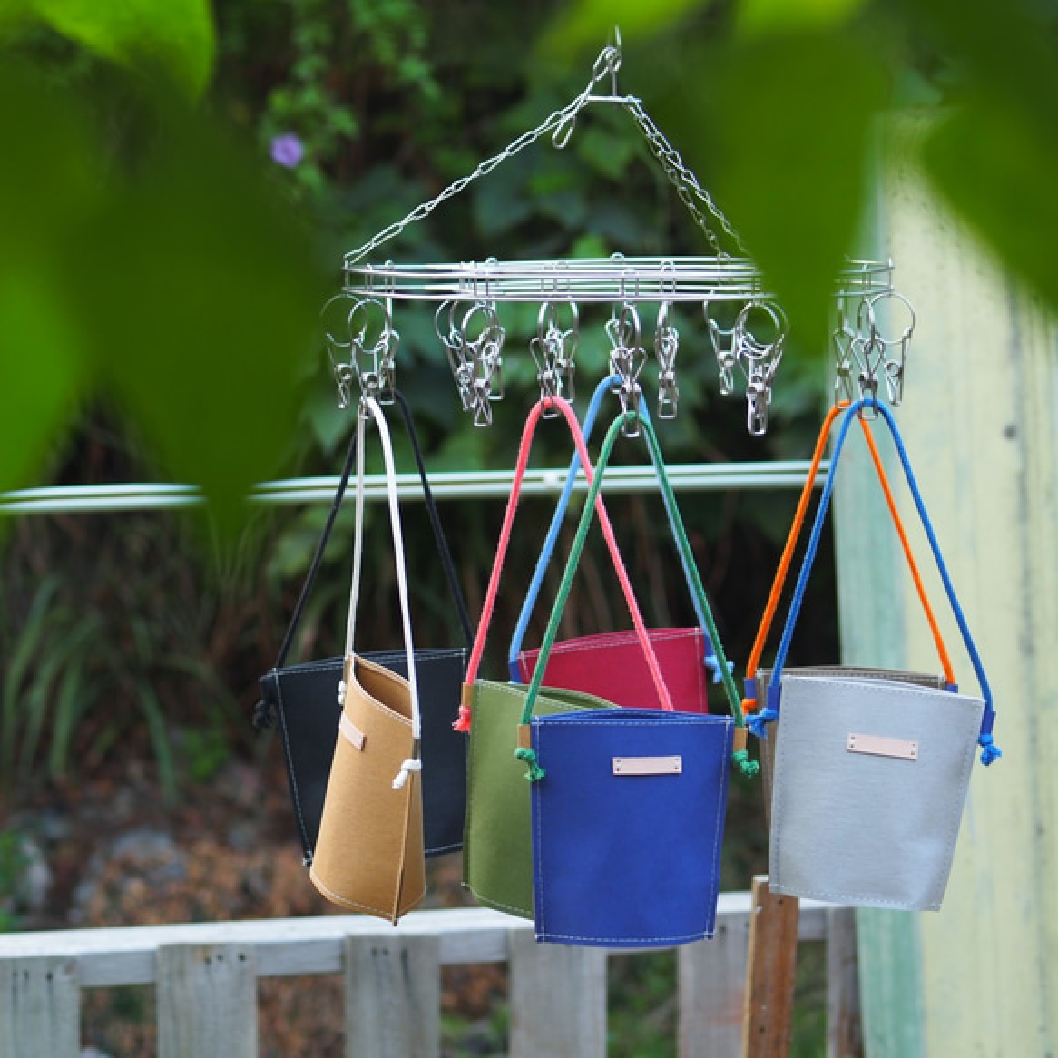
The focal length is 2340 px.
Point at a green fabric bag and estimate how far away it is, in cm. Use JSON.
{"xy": [507, 732], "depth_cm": 146.9}
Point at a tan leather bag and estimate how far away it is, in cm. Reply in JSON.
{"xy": [374, 754], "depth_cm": 148.0}
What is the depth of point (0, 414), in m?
0.748
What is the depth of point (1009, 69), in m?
0.769
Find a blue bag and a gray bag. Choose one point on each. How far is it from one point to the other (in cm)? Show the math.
Blue bag: at (628, 793), depth ≈ 141.0 cm
Gray bag: at (870, 761), depth ≈ 145.4 cm
Difference across the image ≈ 15.3 cm
Depth difference = 145.4 − 141.0 = 4.4 cm
Distance = √(difference across the image² + depth difference²) = √(15.3² + 4.4²) = 15.9 cm
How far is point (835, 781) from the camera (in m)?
1.457
